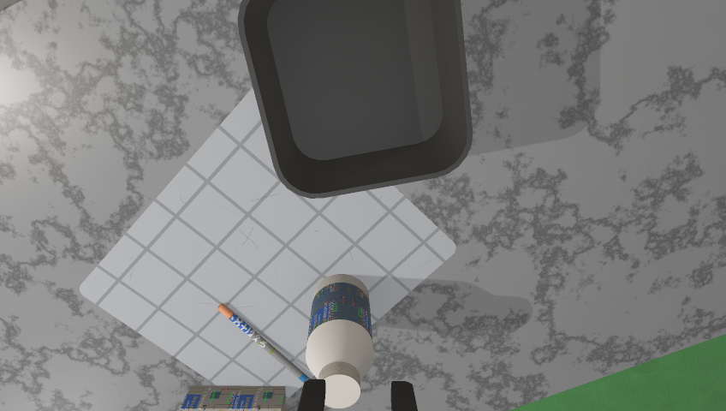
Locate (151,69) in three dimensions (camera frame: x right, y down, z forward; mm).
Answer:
(-160, -103, 352)

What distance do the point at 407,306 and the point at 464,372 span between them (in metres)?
0.099

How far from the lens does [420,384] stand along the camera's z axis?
0.470 m

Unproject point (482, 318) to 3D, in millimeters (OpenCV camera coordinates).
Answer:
(114, 108, 443)

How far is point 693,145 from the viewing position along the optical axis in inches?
15.22

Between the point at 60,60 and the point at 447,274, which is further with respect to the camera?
the point at 447,274

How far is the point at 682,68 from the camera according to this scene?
1.194 ft

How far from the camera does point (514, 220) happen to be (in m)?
0.407

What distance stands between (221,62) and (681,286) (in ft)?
1.496

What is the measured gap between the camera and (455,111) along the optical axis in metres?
0.318

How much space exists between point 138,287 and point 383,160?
254 mm

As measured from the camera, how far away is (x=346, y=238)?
1.338 ft

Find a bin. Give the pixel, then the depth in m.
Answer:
[359, 90], 0.359 m

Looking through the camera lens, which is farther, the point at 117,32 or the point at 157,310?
the point at 157,310

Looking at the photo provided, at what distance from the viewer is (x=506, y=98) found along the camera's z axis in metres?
0.368

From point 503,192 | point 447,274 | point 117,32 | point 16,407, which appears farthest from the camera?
point 16,407

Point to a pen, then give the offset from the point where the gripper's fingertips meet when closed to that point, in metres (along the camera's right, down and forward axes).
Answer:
(262,342), offset (-0.094, 0.076, 0.301)

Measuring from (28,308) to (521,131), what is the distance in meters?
0.465

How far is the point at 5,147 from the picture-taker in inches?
14.57

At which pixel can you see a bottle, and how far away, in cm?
(340, 338), 33.9 cm
